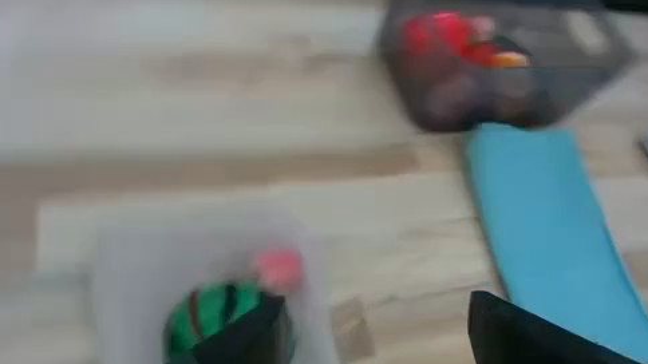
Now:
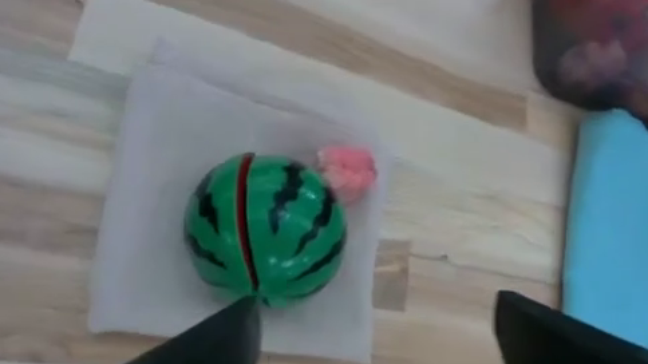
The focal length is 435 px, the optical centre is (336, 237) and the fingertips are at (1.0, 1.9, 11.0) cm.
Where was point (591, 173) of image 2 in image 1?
[486, 180]
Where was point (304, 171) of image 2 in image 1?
[236, 286]
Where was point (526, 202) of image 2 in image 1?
[444, 224]
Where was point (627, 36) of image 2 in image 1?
[469, 67]
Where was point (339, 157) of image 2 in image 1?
[267, 259]
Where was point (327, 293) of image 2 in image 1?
out of view
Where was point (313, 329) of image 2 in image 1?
out of view
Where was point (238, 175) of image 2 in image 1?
[190, 315]
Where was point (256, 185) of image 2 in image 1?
[205, 315]
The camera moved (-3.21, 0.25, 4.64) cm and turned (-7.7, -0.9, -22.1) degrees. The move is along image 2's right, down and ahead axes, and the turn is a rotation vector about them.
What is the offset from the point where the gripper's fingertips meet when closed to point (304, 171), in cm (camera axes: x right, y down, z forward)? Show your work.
In image 1: (236, 286)
Lens distortion: small
Without the rotation = (236, 286) rotated by (7.7, 0.9, 22.1) degrees = (243, 189)
Shift in x = 243 - 304 = -61 px
Pixels from centre = 243 - 336 = -93 px
Depth = (focal length * move right - pixels from centre * move ahead) / shift = (435 * (-3.21) - (-93) * 4.64) / (-61) = (-1396.35 - (-431.52)) / (-61) = -964.83 / (-61) = 15.8 cm
Right of the camera = (x - centre x) * depth / focal length = (304 - 336) * 15.8 / 435 = -1.2 cm
Down from the camera = (y - centre y) * depth / focal length = (171 - 237) * 15.8 / 435 = -2.4 cm
From the fingertips = (right, down, depth) - fingertips = (-1.2, -2.4, 15.8) - (1.0, 1.9, 11.0) = (-2.2, -4.3, 4.8) cm
If I closed now, would that point be between the fingertips? no
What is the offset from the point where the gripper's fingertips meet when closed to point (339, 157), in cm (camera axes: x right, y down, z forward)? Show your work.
In image 1: (267, 259)
Lens distortion: small
Without the rotation = (267, 259) rotated by (7.7, 0.9, 22.1) degrees = (281, 175)
Shift in x = 281 - 339 = -58 px
Pixels from centre = 281 - 336 = -55 px
Depth = (focal length * move right - pixels from centre * move ahead) / shift = (435 * (-3.21) - (-55) * 4.64) / (-58) = (-1396.35 - (-255.2)) / (-58) = -1141.15 / (-58) = 19.7 cm
Right of the camera = (x - centre x) * depth / focal length = (339 - 336) * 19.7 / 435 = 0.1 cm
Down from the camera = (y - centre y) * depth / focal length = (157 - 237) * 19.7 / 435 = -3.6 cm
From the fingertips = (right, down, depth) - fingertips = (0.1, -3.6, 19.7) - (1.0, 1.9, 11.0) = (-0.9, -5.5, 8.7) cm
If I closed now, would that point be between the fingertips? no
